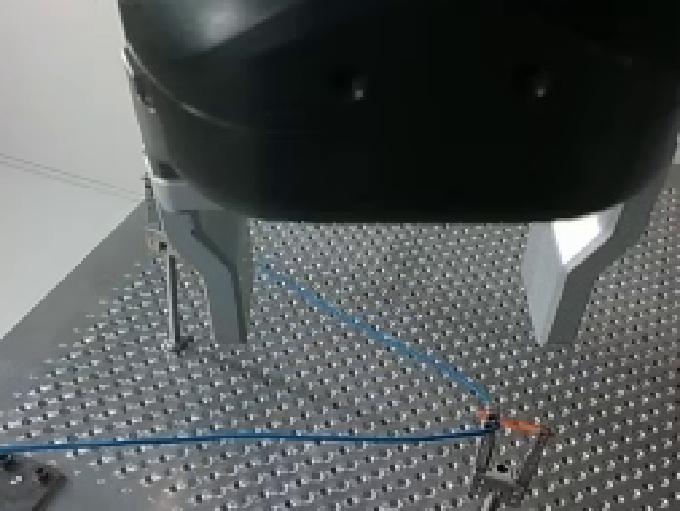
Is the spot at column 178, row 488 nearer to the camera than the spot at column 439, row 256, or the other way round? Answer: the spot at column 178, row 488
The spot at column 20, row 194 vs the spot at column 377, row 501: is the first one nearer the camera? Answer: no
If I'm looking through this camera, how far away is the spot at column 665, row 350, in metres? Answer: ~0.73 m
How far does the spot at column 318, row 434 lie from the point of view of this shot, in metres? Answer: ~0.62 m
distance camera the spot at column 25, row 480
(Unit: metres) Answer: ~0.57 m
